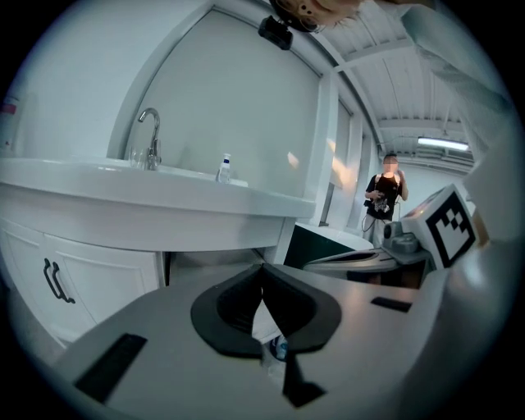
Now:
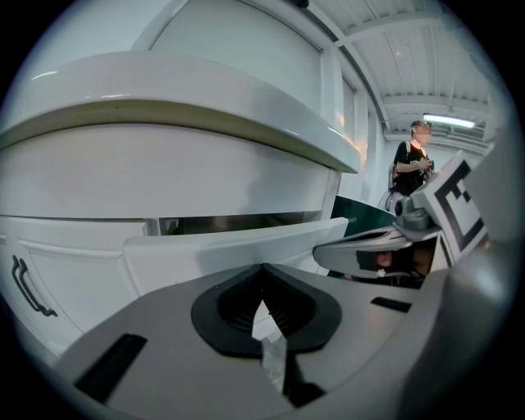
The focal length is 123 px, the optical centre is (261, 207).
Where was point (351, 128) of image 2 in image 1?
[344, 151]
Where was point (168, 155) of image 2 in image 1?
[169, 221]
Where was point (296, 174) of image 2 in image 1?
[251, 224]
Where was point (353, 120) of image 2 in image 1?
[347, 144]
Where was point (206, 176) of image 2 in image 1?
[190, 231]
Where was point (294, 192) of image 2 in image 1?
[250, 236]
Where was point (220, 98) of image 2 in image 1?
[192, 202]
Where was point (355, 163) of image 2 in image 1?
[307, 212]
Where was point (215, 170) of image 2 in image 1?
[195, 228]
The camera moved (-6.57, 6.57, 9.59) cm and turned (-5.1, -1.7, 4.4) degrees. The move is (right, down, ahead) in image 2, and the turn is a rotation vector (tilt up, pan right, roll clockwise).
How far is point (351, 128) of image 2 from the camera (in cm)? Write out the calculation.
Same point in image 1: (344, 151)
Lens distortion: too large to triangulate
Depth ≈ 142.4 cm
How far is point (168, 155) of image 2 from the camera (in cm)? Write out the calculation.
Same point in image 1: (169, 221)
Lens distortion: too large to triangulate
Depth ≈ 9.1 cm
